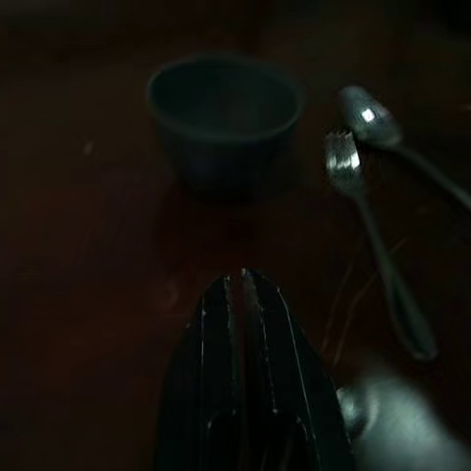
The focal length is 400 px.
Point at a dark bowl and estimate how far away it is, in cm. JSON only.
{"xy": [226, 112], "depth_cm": 30.5}
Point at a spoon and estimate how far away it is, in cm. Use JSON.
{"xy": [410, 326], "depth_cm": 23.9}
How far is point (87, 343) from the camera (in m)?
0.217
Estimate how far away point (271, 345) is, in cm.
7.7
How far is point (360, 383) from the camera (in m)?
0.215
